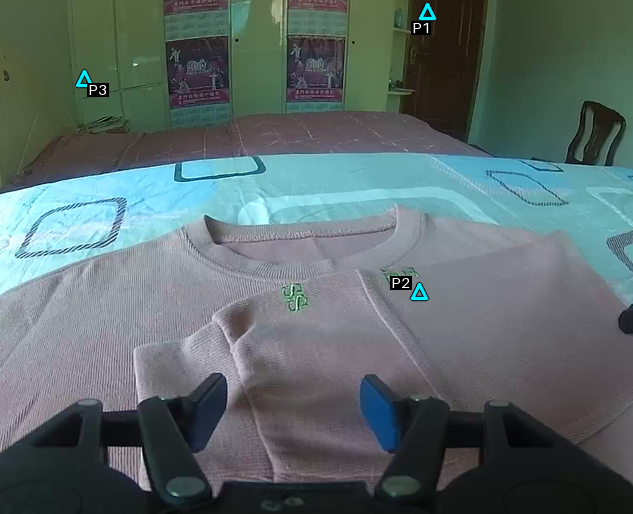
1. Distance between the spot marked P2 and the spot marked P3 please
~2.37 m
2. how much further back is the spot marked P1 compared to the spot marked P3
~0.73 m
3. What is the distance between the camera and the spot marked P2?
~0.24 m
